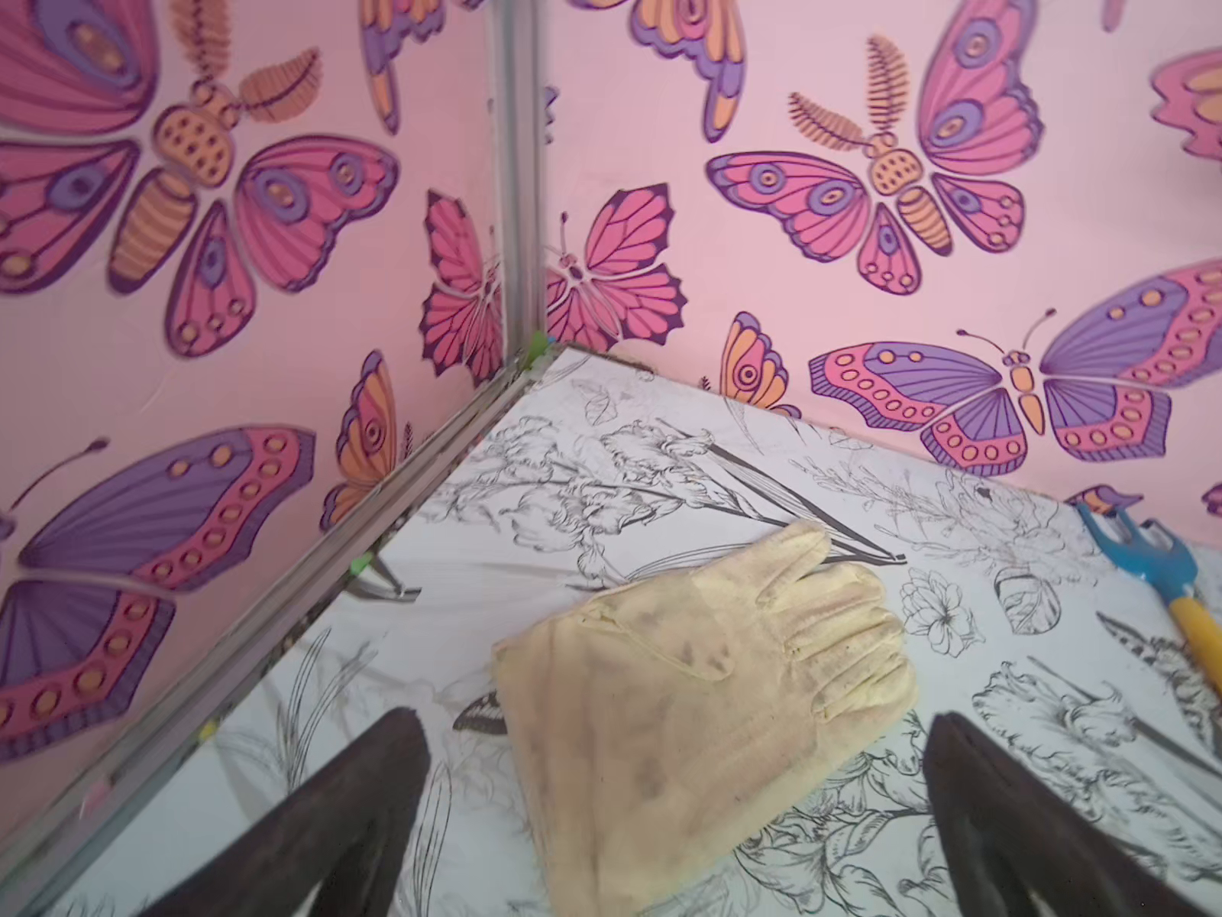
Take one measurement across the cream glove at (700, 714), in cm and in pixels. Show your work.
True size ≈ 22.7 cm
Edges: (524, 797), (898, 621)
Size in the image = sqrt((898 - 524)^2 + (797 - 621)^2) = 413 px
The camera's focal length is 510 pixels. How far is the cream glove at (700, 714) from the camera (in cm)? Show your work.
Distance from the camera = focal length * true size / size in the image = 510 * 22.7 / 413 = 28.0 cm
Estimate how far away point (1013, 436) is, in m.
0.481
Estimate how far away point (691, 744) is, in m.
0.258
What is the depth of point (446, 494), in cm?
35.8
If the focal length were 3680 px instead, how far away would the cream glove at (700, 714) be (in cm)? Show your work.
Distance from the camera = focal length * true size / size in the image = 3680 * 22.7 / 413 = 202.3 cm
